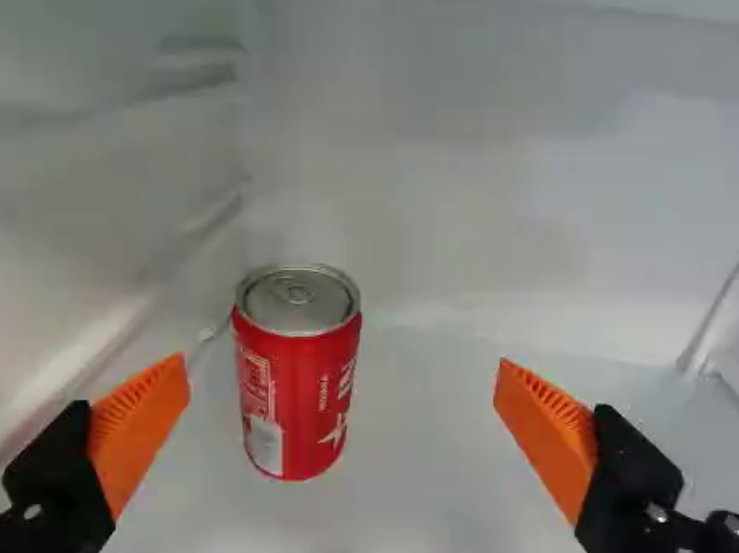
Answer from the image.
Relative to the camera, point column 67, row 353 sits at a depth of 5.8 inches.
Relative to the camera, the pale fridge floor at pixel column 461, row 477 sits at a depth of 9.7 inches.
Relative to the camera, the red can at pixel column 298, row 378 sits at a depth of 6.3 inches.
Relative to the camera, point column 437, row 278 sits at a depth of 12.5 inches.
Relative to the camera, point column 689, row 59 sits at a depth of 9.1 inches.
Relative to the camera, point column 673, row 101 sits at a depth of 9.5 inches.
